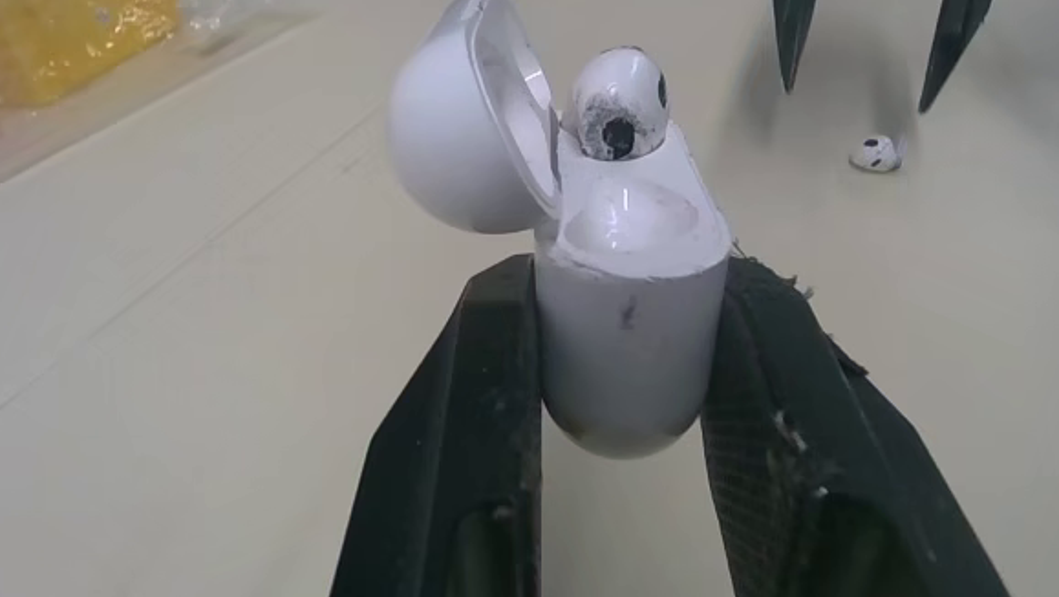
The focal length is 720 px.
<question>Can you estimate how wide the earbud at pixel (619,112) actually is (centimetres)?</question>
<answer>1.1 cm</answer>
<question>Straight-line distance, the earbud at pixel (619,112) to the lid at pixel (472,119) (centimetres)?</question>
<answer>1.8 cm</answer>
